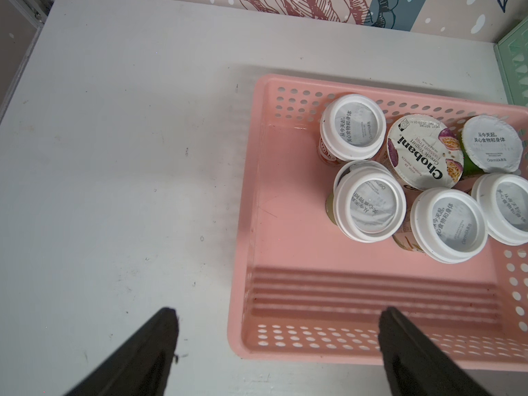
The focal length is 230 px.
Checking alignment with the pink basket near (295,255): does the arm go left or right? Tell me briefly.
My answer: right.
Tell me whether the jaws would still fall short of the pink basket near (295,255) once pushed 7.1 cm along their axis. Reply YES or NO.
YES
